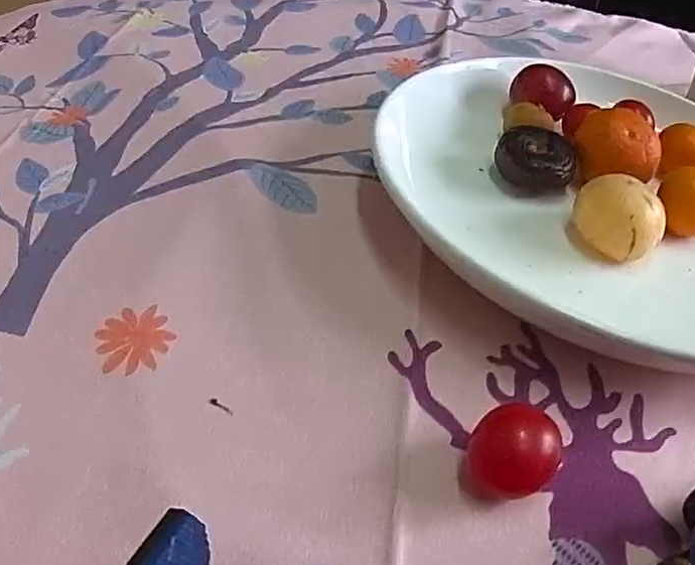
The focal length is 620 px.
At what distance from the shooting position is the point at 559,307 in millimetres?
199

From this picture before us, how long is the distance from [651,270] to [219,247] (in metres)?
0.197

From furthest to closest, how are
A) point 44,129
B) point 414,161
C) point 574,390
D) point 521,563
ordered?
point 44,129 → point 414,161 → point 574,390 → point 521,563

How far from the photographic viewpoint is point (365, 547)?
174mm

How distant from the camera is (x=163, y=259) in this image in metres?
0.262

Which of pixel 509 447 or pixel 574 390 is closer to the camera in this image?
pixel 509 447

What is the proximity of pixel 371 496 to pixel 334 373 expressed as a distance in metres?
0.050

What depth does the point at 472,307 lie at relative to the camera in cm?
24.9

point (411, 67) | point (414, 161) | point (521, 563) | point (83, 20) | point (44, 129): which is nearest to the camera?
point (521, 563)

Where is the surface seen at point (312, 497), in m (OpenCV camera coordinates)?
(-0.012, 0.066, 0.186)

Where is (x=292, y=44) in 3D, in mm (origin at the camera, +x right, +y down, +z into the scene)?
(-45, -177, 439)

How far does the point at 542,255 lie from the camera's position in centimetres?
26.6

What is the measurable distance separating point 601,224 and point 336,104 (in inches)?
7.35

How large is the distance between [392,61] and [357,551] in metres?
0.346

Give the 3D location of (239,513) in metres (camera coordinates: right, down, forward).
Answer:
(-0.035, 0.070, 0.181)

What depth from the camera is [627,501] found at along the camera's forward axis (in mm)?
185

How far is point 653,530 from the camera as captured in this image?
0.177 m

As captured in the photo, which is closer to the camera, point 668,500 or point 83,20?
point 668,500

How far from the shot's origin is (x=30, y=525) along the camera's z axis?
0.172 m

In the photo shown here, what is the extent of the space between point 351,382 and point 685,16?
1105mm

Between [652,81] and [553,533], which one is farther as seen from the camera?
[652,81]

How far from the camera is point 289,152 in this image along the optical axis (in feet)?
1.079

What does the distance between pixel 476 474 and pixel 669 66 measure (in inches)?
18.25
